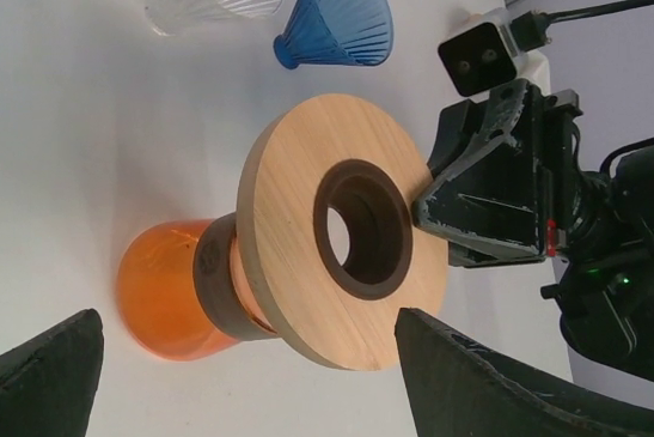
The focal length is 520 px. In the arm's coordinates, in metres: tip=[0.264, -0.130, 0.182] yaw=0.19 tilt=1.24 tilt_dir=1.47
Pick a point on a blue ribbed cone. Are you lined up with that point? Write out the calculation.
Blue ribbed cone: pixel (331, 1)
Where the gripper would land if lowered straight down: (47, 352)
Gap right in the image ≈ 0.174 m
Gap up in the image ≈ 0.278 m
Image right, in the arm's axes = (cos(yaw), sin(yaw)) = (cos(0.19), sin(0.19)) = (0.982, 0.189)
Image up, in the arm's axes = (-sin(yaw), cos(yaw)) = (-0.189, 0.982)
Move = gap right × image right + gap up × image up = 0.174 × (0.982, 0.189) + 0.278 × (-0.189, 0.982) = (0.118, 0.306) m
New position = tip + move = (0.264, -0.130) + (0.118, 0.306) = (0.382, 0.176) m
Distance to move = √(0.118² + 0.306²) = 0.328 m
Lined up (within 0.02 m)? 0.328 ≥ 0.02, so no
